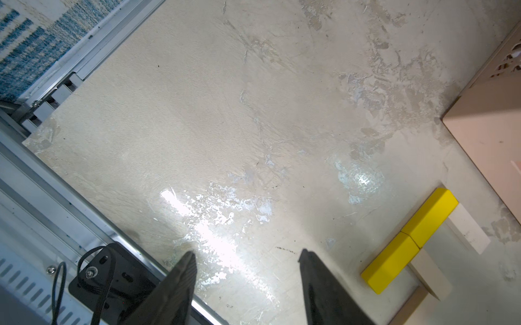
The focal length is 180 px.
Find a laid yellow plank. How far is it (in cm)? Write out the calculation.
Location: (400, 251)
Edges: (369, 285), (411, 239)
Span in pixels = √((411 − 369)² + (285 − 239)²) = 62 px
Actual span ≈ 9.0 cm
Distance from the camera = focal length × actual span ÷ span in pixels = 180 × 9.0 ÷ 62 = 26.1 cm
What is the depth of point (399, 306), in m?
0.29
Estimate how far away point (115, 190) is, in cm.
22.7
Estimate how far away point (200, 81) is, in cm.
23.7
